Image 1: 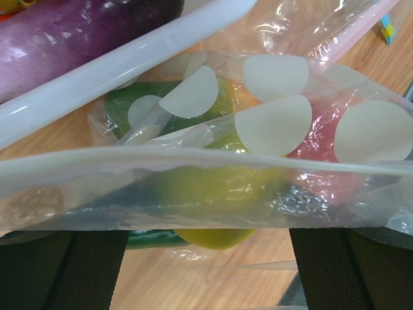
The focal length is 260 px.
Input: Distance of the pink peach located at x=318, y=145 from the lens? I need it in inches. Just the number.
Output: 4
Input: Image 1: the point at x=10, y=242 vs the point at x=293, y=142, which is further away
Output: point at x=293, y=142
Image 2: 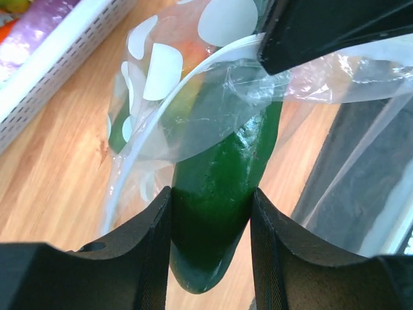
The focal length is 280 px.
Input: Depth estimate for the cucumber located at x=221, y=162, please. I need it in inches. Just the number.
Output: 5
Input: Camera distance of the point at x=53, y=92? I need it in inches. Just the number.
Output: 10
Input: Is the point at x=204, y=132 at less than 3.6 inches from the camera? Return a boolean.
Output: False
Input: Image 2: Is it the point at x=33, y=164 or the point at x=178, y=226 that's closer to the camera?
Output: point at x=178, y=226
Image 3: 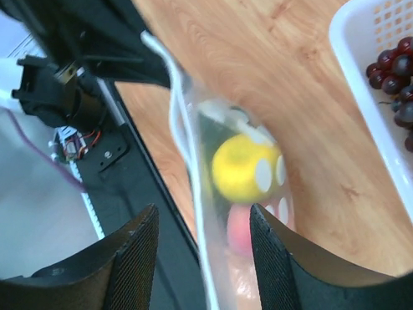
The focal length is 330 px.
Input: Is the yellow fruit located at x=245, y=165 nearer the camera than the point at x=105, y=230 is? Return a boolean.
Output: True
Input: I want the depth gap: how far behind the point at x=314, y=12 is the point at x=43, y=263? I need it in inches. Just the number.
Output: 3
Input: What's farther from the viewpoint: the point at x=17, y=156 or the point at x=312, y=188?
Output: point at x=17, y=156
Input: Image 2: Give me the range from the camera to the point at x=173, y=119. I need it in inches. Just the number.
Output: 5
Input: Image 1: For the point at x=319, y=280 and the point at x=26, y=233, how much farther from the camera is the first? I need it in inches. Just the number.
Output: 1
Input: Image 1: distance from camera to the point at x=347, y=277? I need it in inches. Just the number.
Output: 3
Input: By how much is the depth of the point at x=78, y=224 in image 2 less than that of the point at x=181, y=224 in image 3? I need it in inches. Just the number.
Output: 7
